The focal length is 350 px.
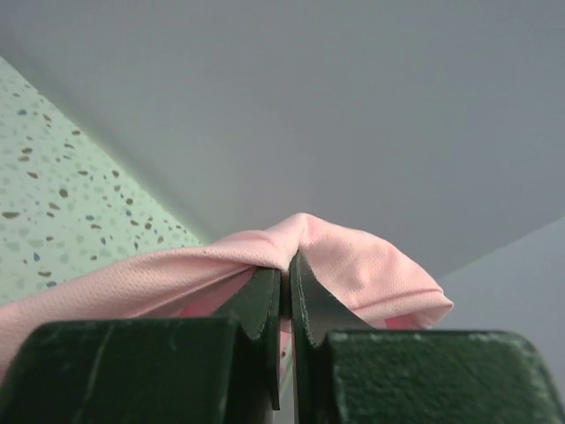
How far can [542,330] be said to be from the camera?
480mm

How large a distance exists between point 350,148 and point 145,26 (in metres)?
0.446

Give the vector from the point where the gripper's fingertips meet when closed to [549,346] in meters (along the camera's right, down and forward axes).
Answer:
(0.355, 0.158, 0.316)

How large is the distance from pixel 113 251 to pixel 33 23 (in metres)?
0.512

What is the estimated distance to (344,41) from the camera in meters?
0.556

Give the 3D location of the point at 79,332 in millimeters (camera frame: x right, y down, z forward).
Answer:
(-20, 11, 33)

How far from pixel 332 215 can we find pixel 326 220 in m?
0.020

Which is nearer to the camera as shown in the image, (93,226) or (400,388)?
(400,388)

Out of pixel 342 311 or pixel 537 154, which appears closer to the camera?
pixel 342 311

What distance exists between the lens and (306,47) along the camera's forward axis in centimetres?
57.2

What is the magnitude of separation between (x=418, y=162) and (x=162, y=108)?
0.520 m

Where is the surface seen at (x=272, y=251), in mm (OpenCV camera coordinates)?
(-6, 12, 120)

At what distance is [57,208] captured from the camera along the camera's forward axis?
2.198 ft

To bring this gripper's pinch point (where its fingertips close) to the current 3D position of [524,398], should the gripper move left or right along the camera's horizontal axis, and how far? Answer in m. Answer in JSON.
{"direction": "right", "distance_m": 0.021}

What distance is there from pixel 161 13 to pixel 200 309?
0.670m

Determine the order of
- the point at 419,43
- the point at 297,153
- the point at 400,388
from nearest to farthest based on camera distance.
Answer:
the point at 400,388 < the point at 419,43 < the point at 297,153

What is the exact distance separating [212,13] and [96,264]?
505 mm

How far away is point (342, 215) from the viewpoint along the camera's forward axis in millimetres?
711

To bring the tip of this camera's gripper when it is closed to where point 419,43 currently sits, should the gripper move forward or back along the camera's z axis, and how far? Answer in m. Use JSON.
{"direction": "forward", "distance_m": 0.379}

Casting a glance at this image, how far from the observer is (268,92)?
2.062ft

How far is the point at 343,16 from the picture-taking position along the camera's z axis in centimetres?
54.0

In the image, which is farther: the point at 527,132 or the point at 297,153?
the point at 297,153

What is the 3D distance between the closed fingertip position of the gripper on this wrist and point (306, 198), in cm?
57.2

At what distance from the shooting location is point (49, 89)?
0.789 metres

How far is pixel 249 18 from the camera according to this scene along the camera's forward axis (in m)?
0.575

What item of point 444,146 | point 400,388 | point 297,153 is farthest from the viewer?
point 297,153

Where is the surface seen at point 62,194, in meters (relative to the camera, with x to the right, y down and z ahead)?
(-0.456, -0.045, 0.689)
